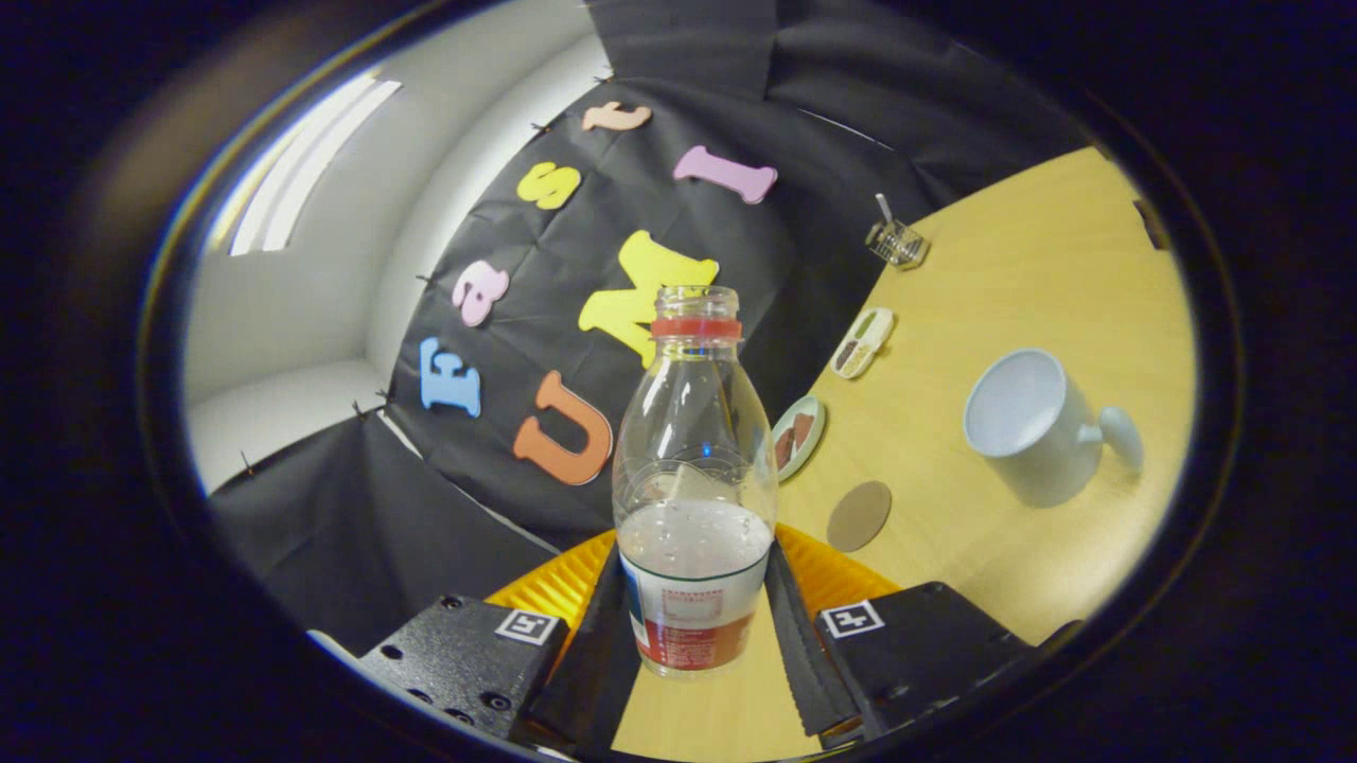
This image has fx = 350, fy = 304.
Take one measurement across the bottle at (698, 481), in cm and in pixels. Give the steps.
Real size ≈ 5.4 cm
Edge pixels: (613, 481), (776, 481)
Size in pixels = 776 - 613 = 163 px
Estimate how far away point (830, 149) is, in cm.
73.7
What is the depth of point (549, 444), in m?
0.99
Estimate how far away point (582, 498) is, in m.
0.98
